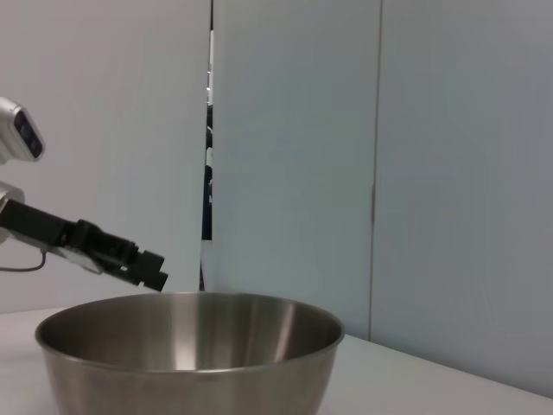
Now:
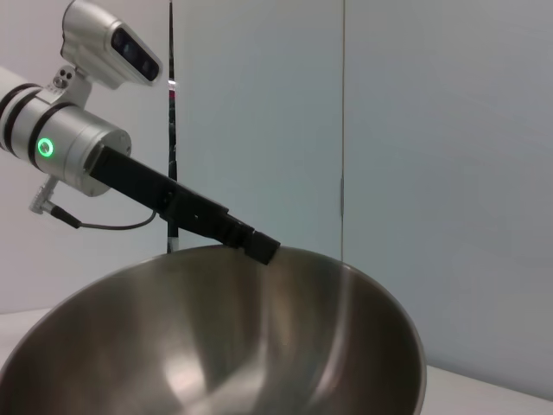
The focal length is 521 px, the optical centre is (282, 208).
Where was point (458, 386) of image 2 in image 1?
[485, 389]
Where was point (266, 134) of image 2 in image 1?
[300, 141]
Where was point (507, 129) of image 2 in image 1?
[538, 139]
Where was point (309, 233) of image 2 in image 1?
[340, 237]
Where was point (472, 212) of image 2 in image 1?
[502, 220]
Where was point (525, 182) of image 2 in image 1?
out of view
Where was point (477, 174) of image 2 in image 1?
[507, 182]
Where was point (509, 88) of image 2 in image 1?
[540, 100]
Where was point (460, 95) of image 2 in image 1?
[492, 106]
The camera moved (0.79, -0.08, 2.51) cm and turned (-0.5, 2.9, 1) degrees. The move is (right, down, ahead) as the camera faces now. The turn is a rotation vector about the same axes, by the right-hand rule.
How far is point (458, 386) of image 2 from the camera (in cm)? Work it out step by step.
In image 1: (485, 389)
Lens distortion: small
Without the rotation = (485, 389) rotated by (0.5, -2.9, -1) degrees = (458, 377)
Parallax in y = 377 - 386 = -9 px, too small to triangulate
Depth ≈ 52.2 cm
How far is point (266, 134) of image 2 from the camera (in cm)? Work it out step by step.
In image 1: (300, 141)
Lens distortion: small
Without the rotation = (300, 141) rotated by (0.5, -2.9, -1) degrees = (272, 136)
Parallax in x = 272 - 266 = 6 px, too small to triangulate
Depth ≈ 75.1 cm
